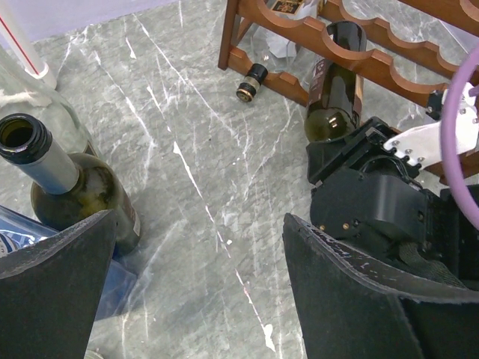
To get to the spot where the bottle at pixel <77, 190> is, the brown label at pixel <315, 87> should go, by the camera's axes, 25.0 centimetres to the left, 13.9 centimetres down and 20.5 centimetres back.
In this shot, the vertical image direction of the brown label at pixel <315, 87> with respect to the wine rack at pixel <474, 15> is down.
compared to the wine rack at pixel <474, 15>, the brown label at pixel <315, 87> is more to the left in this shot.
